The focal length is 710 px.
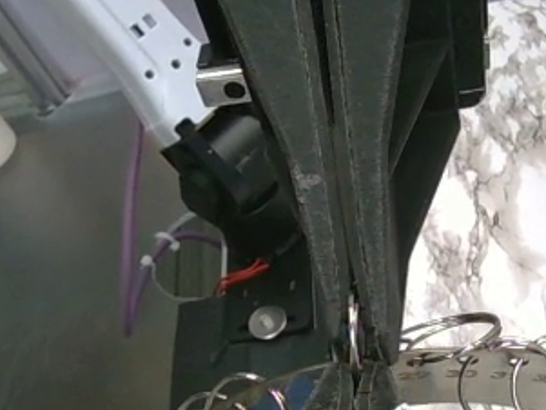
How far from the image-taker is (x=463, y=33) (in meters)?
0.177

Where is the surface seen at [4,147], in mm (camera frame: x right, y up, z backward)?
(-272, 56, -794)

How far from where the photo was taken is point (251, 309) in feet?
1.852

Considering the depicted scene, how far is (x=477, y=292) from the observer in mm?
513

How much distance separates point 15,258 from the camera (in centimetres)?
69.8

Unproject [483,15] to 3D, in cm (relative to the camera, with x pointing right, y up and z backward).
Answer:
(5.2, 4.7, -17.6)

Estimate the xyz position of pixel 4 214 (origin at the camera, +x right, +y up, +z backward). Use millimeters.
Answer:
(-258, -12, -745)

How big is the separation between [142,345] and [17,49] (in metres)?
0.377

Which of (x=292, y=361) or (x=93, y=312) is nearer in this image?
(x=292, y=361)

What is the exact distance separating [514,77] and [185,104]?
0.323 meters

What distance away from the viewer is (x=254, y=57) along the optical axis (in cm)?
14.1

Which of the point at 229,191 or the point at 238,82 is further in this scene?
the point at 229,191

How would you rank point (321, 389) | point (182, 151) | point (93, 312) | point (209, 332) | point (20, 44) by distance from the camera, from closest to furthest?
point (321, 389), point (182, 151), point (209, 332), point (93, 312), point (20, 44)

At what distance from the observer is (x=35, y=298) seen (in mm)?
656

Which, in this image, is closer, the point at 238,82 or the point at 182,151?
the point at 238,82

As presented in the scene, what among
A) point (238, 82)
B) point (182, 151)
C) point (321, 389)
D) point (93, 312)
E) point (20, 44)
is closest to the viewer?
point (321, 389)

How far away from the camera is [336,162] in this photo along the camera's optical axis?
0.141m

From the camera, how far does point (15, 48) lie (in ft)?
2.618

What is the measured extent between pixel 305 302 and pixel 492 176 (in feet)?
0.615

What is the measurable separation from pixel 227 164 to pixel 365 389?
1.252 ft

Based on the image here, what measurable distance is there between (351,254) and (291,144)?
24 millimetres

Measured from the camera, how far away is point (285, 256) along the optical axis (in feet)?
1.915

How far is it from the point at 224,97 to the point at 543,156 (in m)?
0.441
